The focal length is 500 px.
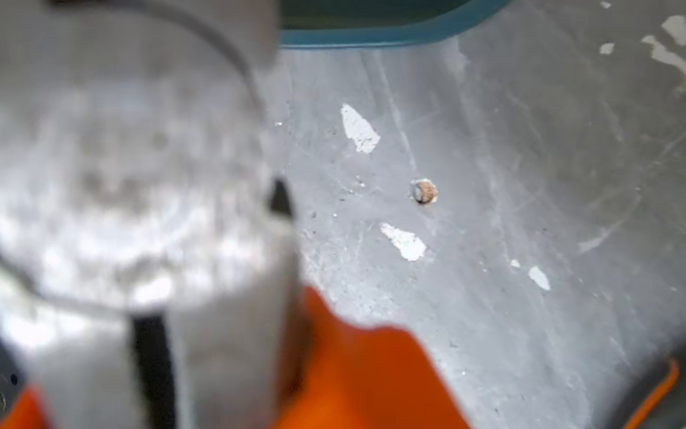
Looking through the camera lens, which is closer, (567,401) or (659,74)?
(659,74)

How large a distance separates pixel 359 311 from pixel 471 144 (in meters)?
0.08

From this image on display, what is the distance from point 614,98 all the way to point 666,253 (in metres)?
0.05

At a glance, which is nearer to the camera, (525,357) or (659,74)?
(659,74)

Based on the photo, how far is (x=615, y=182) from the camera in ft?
0.64

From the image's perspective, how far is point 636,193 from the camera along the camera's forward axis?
194 millimetres

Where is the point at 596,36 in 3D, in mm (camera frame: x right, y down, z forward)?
(91, -62, 189)

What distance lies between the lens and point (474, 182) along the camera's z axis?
208 millimetres

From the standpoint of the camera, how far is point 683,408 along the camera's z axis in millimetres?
186

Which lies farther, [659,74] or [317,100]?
[317,100]

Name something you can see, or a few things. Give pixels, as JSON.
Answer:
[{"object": "orange-handled plier", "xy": [118, 158]}]

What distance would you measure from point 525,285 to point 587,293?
0.02m

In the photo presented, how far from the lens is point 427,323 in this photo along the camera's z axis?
22.2cm

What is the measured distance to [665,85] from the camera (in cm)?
18.6

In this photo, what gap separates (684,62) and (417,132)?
0.301 feet

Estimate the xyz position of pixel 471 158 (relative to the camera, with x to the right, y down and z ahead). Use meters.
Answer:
(0.050, -0.022, 0.207)

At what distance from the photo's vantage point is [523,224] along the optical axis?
0.21 metres

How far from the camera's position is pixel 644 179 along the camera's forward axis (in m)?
0.19
